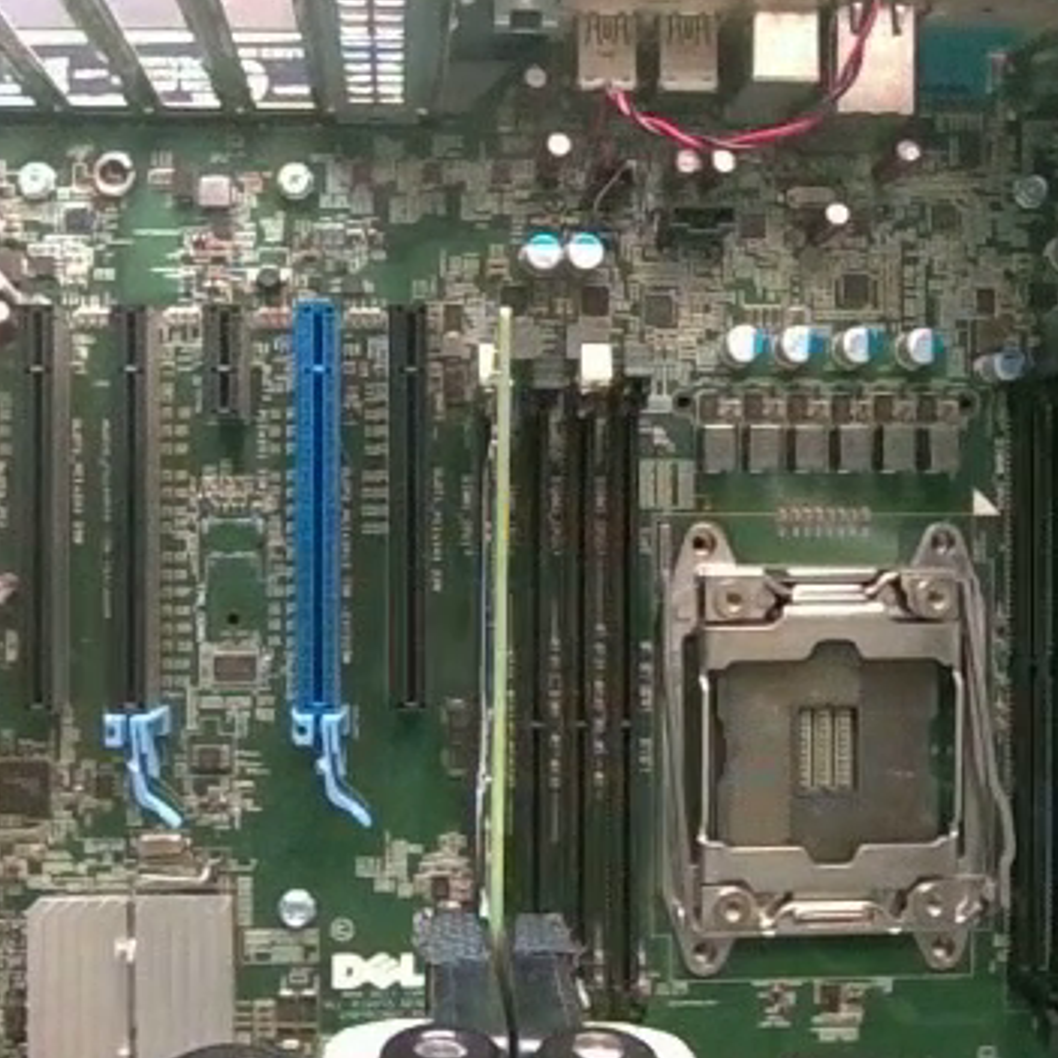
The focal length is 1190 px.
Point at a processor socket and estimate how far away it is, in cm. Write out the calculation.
Position in the image: (830, 739)
Opposite edges: (831, 571), (831, 935)
Size in the image = 935 − 571 = 364 px
Actual size ≈ 8.3 cm
Depth = focal length × actual size ÷ size in the image = 1190 × 8.3 ÷ 364 = 27.1 cm
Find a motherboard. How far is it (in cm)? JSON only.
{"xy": [468, 197], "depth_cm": 27.1}
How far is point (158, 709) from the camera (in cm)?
26.5
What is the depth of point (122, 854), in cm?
26.7
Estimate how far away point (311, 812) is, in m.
0.269
